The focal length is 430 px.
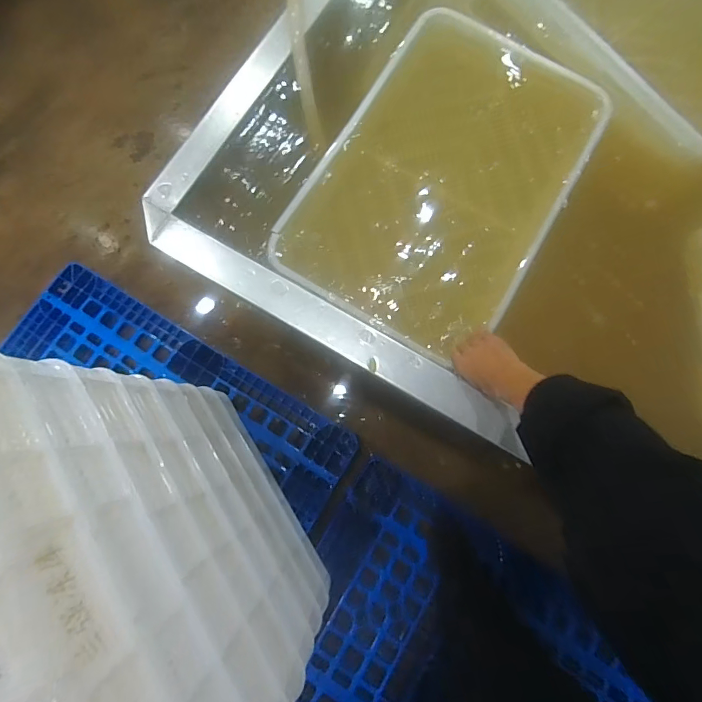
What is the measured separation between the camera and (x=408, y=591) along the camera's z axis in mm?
1111

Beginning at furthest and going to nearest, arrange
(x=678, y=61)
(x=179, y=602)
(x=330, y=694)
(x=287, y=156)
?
(x=330, y=694) → (x=678, y=61) → (x=287, y=156) → (x=179, y=602)

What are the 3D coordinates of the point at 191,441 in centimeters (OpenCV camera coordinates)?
(-29.4, 16.4, 83.4)

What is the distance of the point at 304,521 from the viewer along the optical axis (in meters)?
1.148

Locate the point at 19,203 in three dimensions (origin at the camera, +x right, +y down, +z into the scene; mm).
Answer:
(-1228, -560, 1631)

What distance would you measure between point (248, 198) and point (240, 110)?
0.168 m

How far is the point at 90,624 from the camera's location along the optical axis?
43.3 centimetres

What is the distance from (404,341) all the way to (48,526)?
483mm

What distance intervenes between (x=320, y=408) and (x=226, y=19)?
166.1 centimetres

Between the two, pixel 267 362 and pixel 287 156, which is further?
pixel 267 362

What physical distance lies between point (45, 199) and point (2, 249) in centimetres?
23.6

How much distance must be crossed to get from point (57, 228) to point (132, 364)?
2.469 feet

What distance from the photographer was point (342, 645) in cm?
110.2

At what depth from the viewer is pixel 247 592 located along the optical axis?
2.285ft

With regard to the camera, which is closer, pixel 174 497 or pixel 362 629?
pixel 174 497

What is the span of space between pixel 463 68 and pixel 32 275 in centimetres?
159.2

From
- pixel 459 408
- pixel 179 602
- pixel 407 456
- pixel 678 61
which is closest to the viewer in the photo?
pixel 179 602

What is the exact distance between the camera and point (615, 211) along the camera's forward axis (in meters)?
0.709

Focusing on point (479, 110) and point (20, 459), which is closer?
point (20, 459)

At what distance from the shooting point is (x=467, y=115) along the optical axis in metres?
0.794

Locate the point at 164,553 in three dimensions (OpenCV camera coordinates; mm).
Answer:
(-233, 252, 576)

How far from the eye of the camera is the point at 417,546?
1134mm

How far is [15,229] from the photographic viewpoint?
1601 mm
